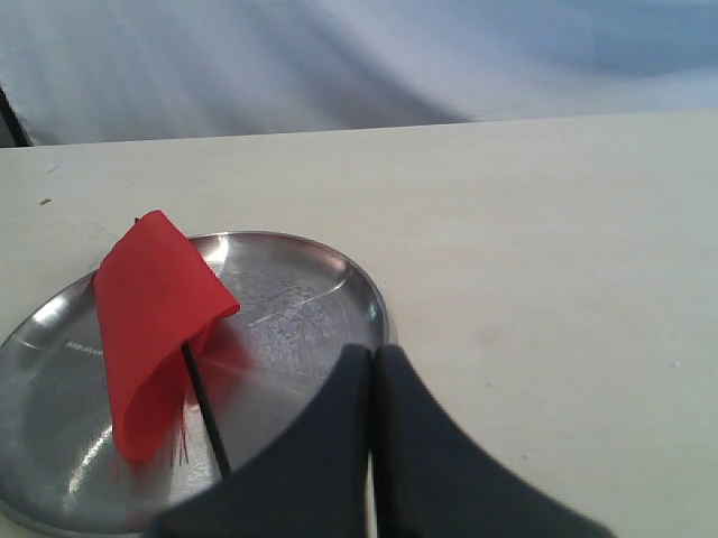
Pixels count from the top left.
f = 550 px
The distance separating pixel x=470, y=478 and the flag located at x=152, y=313 is roughly 33.5 cm.
Between pixel x=553, y=374 and the tray located at x=303, y=308, the one lying at greater depth is the tray located at x=303, y=308.
Depth-wise, pixel x=136, y=382 exceeds pixel x=470, y=478 by 25.4 cm.
The distance from the camera to the flag located at x=152, y=313 is 36.8 cm.
Seen from the camera, pixel x=274, y=119 lies at a depth of 101.7 cm.
Pixel x=670, y=382 has a depth from the camera of 33.6 cm.
Of pixel x=595, y=443 and pixel x=149, y=331, the one farther from the camera is pixel x=149, y=331.
